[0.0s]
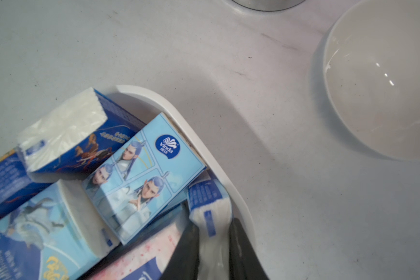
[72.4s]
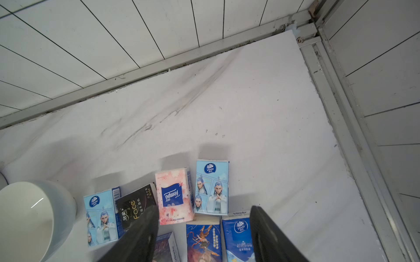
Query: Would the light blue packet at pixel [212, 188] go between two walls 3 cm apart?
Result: no
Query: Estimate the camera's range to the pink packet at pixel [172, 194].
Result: The pink packet at pixel [172, 194] sits 22.5 cm from the camera.
